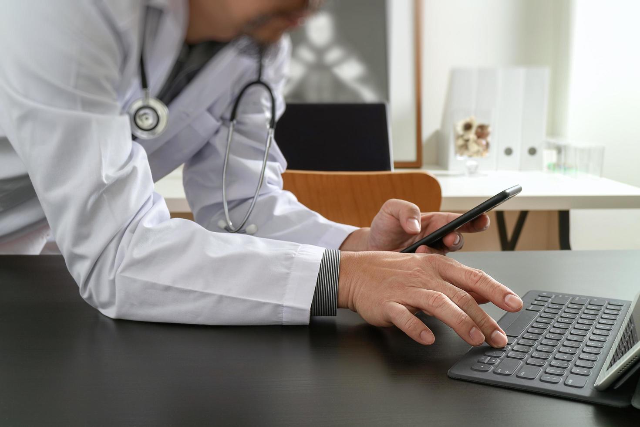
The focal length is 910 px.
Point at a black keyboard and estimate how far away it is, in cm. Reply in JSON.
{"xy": [552, 347], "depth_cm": 96.8}
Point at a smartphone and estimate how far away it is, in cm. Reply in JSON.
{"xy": [464, 219], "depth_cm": 109.1}
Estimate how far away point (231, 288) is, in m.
1.07
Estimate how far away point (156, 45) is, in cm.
121.9
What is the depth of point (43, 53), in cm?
109.1
